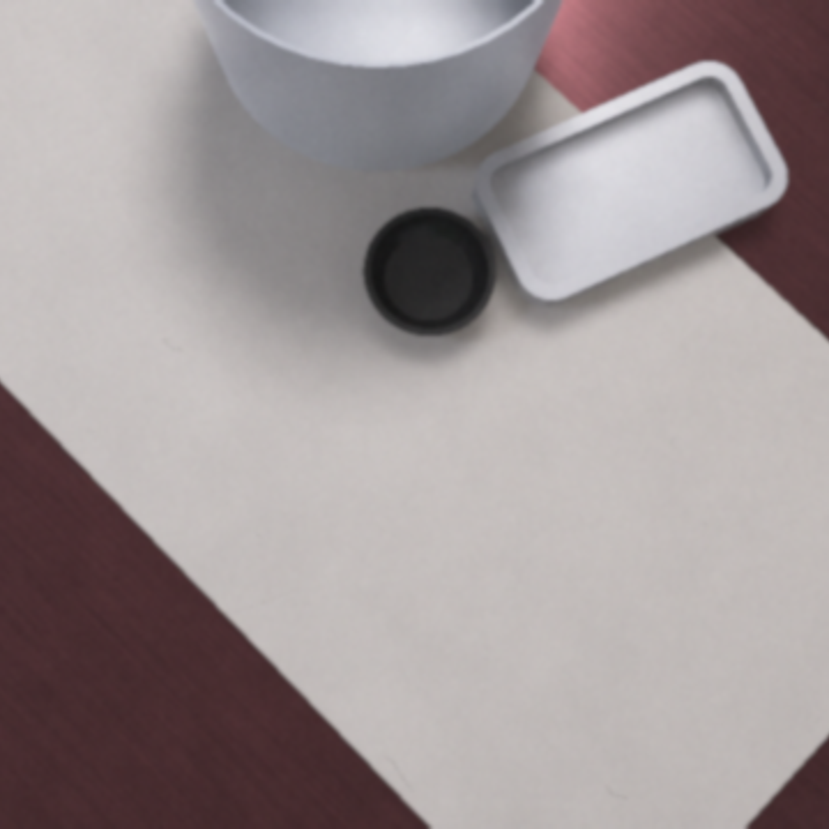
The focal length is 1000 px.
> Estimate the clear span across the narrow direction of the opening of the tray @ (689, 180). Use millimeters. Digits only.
68
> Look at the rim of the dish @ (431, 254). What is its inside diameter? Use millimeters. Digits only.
60
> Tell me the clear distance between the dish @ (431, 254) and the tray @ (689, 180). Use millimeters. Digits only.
5
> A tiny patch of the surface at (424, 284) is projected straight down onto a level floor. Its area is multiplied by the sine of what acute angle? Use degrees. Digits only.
90
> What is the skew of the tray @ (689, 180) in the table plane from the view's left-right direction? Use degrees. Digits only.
25
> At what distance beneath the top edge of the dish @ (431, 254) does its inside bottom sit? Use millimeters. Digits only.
11
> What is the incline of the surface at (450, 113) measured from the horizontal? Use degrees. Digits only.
87
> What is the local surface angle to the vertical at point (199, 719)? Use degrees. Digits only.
90
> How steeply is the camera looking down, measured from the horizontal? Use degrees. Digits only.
82
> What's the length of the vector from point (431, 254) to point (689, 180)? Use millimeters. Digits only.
139
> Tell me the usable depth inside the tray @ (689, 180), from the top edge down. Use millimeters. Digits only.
10
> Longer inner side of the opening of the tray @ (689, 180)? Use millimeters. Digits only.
134
